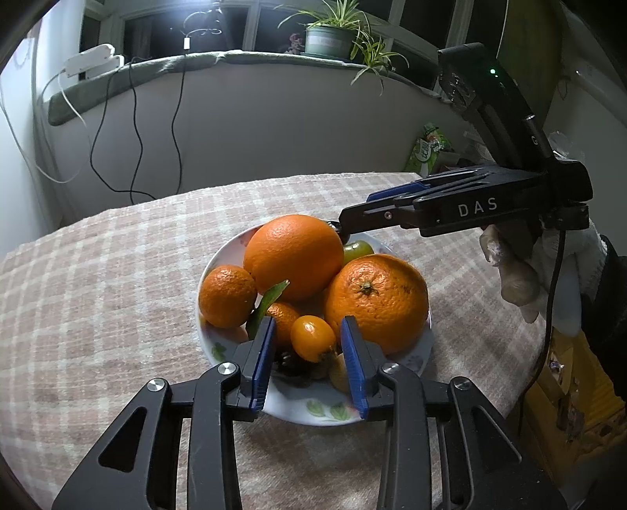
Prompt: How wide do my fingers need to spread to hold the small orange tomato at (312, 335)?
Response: 2.3 centimetres

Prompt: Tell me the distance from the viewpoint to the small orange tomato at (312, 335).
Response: 12.4 centimetres

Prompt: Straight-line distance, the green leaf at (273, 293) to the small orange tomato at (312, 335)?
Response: 3.6 centimetres

